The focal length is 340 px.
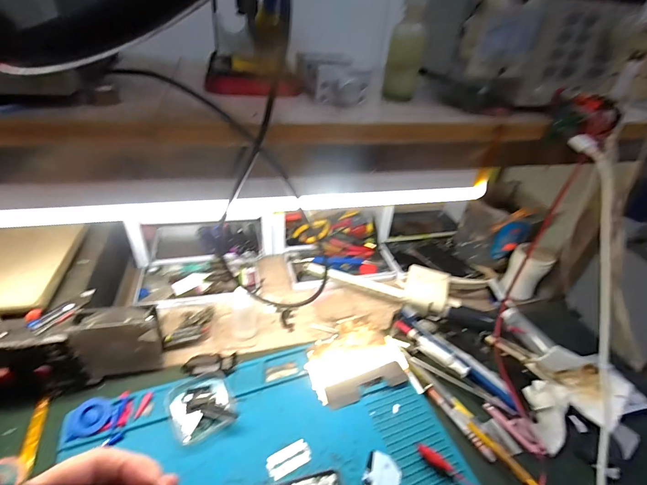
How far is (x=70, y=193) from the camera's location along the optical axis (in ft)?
0.85

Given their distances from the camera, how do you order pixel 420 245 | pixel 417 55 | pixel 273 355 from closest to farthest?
1. pixel 417 55
2. pixel 273 355
3. pixel 420 245

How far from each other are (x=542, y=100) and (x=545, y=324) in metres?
0.38

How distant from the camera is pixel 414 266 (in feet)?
1.72

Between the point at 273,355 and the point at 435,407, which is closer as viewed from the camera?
the point at 435,407

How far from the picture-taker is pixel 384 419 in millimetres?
380

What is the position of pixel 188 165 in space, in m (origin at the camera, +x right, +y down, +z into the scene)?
(-0.107, -0.061, 0.268)

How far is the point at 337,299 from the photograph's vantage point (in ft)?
1.73

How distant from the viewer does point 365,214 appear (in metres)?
0.69

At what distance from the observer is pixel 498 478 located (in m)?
0.34

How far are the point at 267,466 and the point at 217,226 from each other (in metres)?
0.43

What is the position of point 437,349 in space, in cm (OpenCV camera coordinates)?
(15.1, 14.2, 44.6)

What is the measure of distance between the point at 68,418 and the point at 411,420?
1.193ft

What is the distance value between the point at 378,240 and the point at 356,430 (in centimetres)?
34.6

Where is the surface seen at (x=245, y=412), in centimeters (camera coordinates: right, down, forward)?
(-8.6, 18.7, 37.1)

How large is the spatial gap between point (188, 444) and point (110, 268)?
272mm

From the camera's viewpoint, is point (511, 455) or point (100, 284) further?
point (100, 284)

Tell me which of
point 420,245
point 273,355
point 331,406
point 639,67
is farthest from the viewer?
point 639,67

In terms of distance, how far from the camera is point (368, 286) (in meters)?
0.52

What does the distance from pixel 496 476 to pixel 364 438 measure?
13.6 centimetres

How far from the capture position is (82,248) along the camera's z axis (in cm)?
43.9

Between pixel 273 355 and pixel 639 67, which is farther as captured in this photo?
pixel 639 67

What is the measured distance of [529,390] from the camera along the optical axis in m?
0.41
